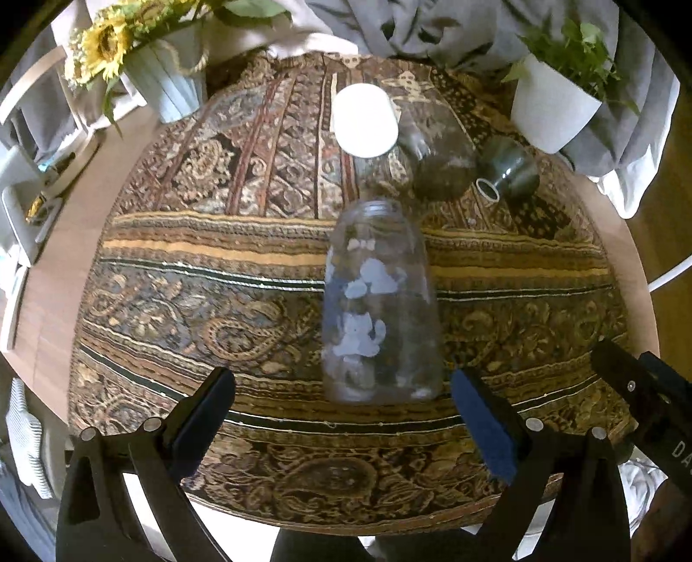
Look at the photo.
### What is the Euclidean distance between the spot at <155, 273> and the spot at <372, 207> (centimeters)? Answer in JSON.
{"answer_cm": 20.2}

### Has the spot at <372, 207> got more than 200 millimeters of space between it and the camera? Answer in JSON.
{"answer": false}

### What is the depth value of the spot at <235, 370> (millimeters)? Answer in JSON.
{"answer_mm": 177}

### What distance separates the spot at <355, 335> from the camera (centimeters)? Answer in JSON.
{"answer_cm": 12.5}

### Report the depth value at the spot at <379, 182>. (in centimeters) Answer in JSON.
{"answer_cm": 24.7}

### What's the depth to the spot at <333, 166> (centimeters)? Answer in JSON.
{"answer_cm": 25.4}

